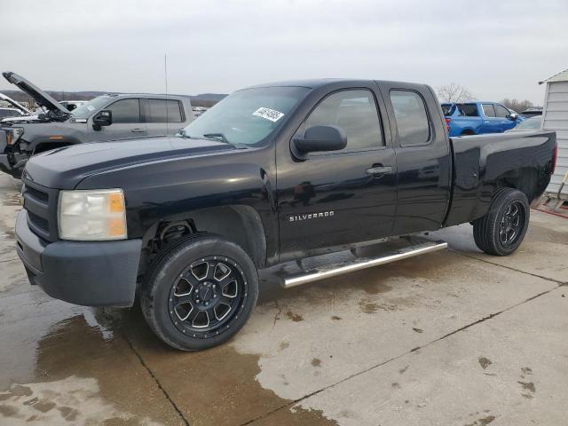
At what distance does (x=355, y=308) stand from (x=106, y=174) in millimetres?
2212

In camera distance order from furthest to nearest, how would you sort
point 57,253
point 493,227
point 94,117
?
point 94,117, point 493,227, point 57,253

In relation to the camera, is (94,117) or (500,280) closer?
(500,280)

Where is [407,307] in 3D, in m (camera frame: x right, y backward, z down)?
(1.02, -3.87, 0.78)

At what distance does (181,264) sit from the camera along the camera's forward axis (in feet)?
9.69

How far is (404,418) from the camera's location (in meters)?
2.48

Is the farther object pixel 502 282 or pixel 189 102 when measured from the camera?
pixel 189 102

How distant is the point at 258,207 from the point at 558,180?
7.60 meters

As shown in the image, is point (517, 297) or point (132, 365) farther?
point (517, 297)

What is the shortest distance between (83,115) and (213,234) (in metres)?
6.85

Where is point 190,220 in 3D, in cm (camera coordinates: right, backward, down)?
(-66, -328, 5)

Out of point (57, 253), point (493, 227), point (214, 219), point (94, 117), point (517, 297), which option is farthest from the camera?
point (94, 117)

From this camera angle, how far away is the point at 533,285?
438cm

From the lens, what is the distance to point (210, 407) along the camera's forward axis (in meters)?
2.59

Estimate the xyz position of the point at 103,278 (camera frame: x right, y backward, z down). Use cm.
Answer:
(-105, -272, 38)

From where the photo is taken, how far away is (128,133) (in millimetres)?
8898

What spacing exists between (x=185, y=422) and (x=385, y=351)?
1395 millimetres

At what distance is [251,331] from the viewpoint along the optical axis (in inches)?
137

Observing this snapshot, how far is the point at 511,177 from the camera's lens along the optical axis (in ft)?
16.6

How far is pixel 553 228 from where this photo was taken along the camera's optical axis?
681cm

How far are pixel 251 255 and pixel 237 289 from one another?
33cm

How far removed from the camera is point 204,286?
313cm

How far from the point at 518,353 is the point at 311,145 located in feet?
6.50
